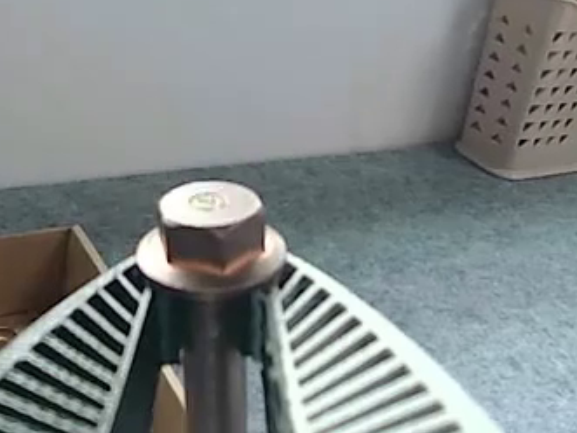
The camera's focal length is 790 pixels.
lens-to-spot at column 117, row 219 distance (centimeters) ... 50.6
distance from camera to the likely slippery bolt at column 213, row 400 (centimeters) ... 12.9
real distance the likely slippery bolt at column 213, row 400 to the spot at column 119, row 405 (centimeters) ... 3.4
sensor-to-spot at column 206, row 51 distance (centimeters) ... 54.1
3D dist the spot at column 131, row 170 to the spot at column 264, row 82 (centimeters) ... 11.8
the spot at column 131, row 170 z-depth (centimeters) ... 55.8
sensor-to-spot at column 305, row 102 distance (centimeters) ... 61.2
